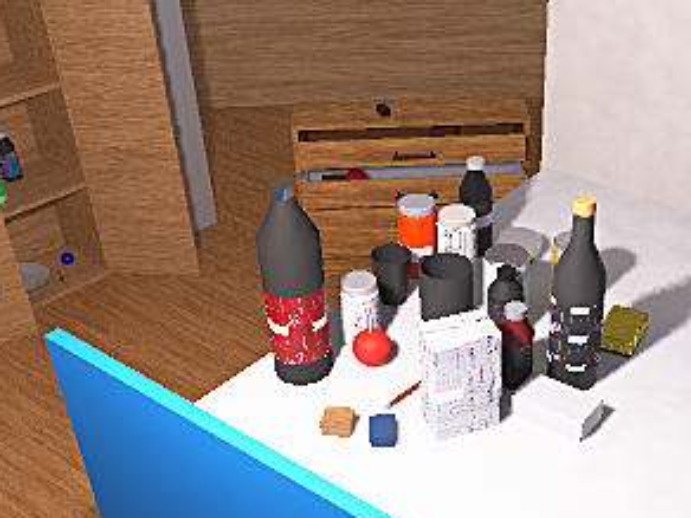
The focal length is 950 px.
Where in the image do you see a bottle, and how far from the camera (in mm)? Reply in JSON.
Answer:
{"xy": [479, 199], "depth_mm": 1645}

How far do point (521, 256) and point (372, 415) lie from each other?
36.5 centimetres

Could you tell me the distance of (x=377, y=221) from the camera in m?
2.73

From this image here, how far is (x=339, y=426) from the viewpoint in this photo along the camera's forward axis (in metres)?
1.32

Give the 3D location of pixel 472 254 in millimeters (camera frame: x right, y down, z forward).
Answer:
(215, -8, 1602)

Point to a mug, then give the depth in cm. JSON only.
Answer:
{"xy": [446, 292], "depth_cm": 149.1}

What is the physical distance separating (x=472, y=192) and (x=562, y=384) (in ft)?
1.44

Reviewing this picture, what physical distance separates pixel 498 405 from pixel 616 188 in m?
0.77

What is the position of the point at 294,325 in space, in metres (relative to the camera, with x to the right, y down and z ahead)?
(-0.070, 0.095, 1.373)

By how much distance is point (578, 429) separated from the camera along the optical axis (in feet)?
4.14

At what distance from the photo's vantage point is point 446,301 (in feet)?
4.92

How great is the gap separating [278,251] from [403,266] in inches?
11.73

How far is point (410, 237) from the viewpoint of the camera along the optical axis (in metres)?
1.61

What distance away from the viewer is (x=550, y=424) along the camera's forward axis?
1294mm

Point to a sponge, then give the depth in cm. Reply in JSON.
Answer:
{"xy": [623, 329], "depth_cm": 143.2}

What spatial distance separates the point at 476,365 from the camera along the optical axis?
4.098 ft

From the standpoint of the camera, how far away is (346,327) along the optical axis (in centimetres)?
148.4
